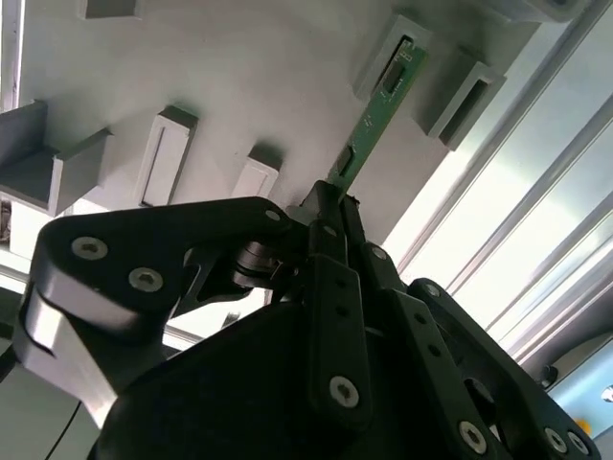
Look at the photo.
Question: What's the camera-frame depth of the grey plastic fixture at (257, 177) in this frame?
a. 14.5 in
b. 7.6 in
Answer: b

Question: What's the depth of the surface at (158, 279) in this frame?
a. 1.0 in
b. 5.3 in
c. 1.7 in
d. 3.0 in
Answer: d

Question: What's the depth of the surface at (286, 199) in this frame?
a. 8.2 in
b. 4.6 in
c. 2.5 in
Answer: a

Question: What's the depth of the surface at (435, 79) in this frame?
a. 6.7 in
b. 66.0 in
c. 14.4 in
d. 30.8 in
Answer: a

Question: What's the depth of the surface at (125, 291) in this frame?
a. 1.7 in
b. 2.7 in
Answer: b

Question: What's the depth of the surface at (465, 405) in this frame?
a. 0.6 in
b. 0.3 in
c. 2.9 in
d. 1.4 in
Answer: c

